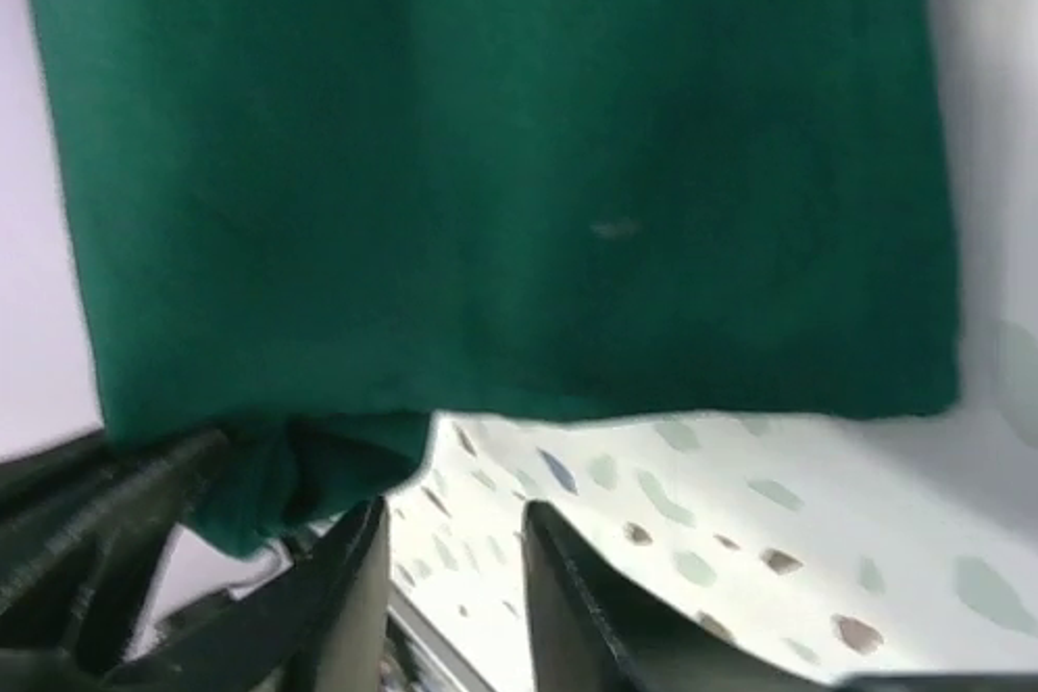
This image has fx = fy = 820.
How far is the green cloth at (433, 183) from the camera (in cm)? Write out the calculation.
True span ≈ 14.3 cm
Opposite edges: (72, 237), (936, 109)
Span in the image = sqrt((936 - 72)^2 + (237 - 109)^2) = 873 px
Distance = focal length * true span / span in the image = 820 * 14.3 / 873 = 13.4 cm
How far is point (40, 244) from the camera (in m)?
0.657
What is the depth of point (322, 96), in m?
0.138
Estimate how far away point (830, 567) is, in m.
0.167
